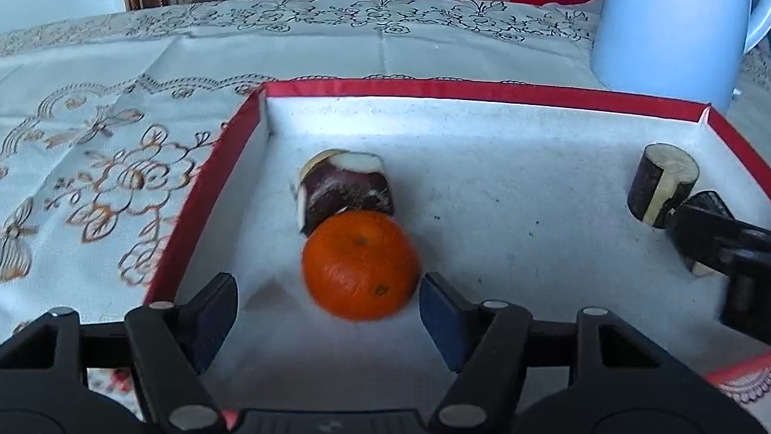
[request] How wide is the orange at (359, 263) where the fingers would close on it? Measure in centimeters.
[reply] 4.1 centimetres
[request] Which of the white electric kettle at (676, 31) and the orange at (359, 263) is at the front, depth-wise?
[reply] The orange
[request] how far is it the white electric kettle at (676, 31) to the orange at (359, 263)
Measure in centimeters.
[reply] 32.8 centimetres
